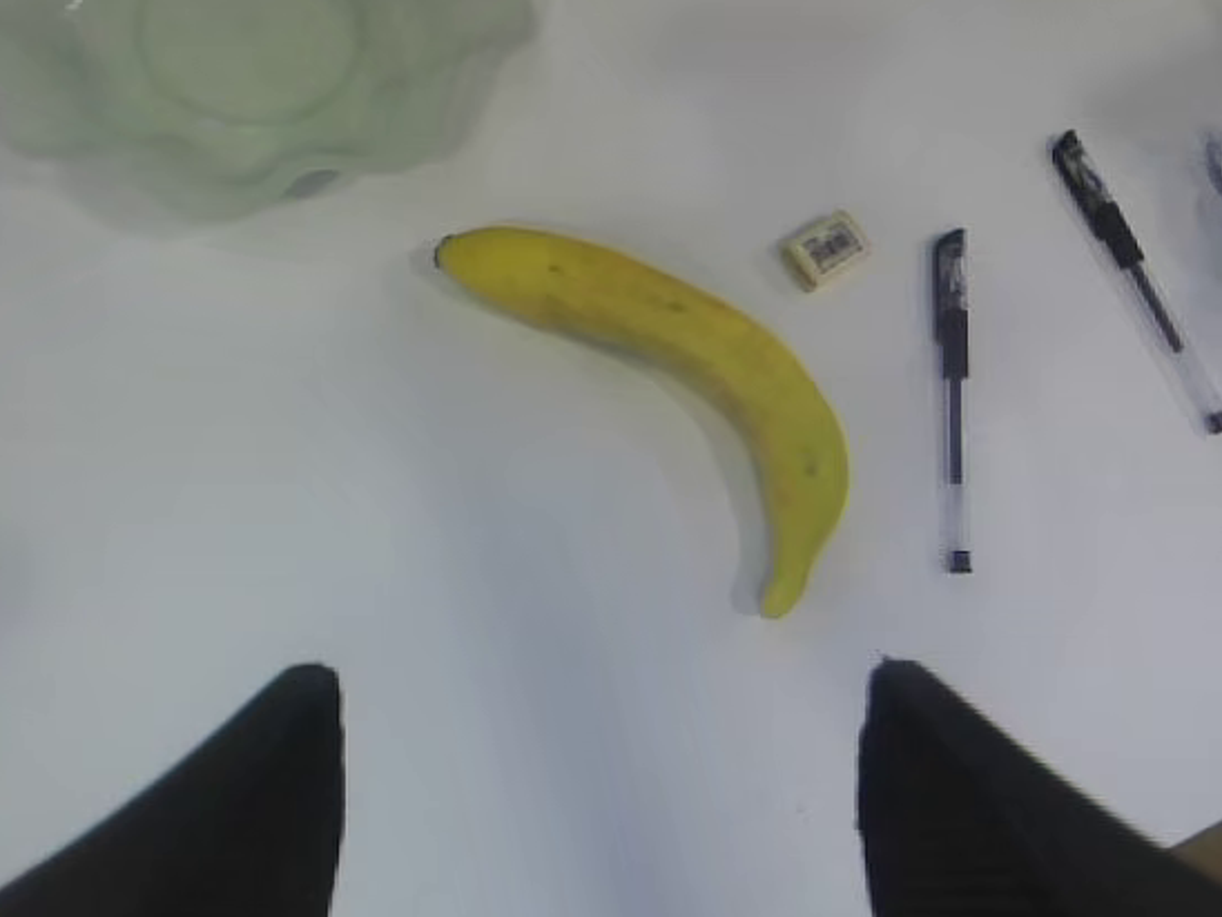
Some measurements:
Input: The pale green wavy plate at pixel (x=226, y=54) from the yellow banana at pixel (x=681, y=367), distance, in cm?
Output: Roughly 22.9 centimetres.
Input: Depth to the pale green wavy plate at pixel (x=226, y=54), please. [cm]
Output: Roughly 45.7 centimetres.
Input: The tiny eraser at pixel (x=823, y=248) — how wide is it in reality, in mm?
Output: Roughly 25 millimetres.
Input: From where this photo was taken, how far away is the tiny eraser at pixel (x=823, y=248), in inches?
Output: Roughly 18.1 inches.
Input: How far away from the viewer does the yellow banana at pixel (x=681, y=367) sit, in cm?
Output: Roughly 42.5 centimetres.
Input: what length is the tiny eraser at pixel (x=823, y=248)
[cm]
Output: Roughly 3.5 centimetres.
